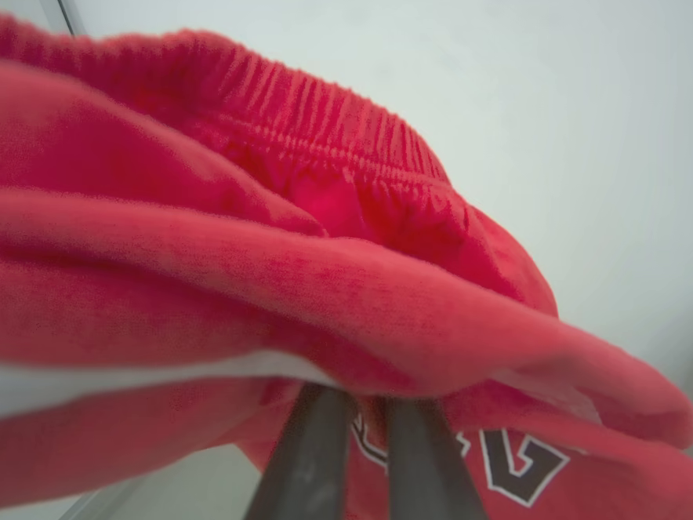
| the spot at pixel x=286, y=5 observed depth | 51.6 cm |
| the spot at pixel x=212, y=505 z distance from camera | 68.0 cm |
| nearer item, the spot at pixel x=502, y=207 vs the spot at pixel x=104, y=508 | The spot at pixel x=502, y=207 |
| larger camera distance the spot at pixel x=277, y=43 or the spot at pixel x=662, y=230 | The spot at pixel x=277, y=43 |
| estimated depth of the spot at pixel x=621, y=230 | 44.0 cm |
